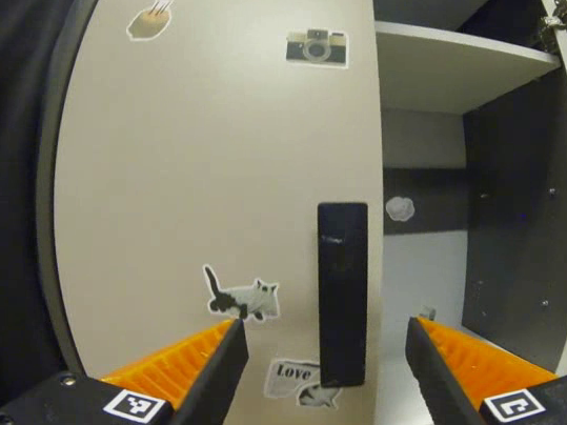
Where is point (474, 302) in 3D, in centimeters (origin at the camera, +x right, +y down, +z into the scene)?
(32.1, 18.7, 49.6)

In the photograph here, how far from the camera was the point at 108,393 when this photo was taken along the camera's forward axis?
7.6 centimetres

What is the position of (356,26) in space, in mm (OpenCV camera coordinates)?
(53, -164, 221)

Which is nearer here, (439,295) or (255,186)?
(255,186)

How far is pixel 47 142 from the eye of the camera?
214 millimetres

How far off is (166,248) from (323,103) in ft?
0.521

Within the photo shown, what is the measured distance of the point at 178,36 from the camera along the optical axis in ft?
0.712

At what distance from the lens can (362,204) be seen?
18.9cm

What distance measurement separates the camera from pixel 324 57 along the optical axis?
221mm

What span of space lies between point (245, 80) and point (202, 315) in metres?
0.191

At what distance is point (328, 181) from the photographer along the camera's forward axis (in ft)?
0.735

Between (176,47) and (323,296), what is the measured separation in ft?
0.734

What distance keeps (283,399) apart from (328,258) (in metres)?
0.151

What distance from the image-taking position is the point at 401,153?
0.511 m

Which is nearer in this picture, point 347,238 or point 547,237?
point 347,238

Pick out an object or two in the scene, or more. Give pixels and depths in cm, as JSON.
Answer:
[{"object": "shelves", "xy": [449, 66], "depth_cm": 31.5}, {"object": "black vertical handle", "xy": [342, 295], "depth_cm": 19.5}]

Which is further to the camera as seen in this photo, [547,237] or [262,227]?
[547,237]

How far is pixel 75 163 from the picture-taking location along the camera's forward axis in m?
0.218
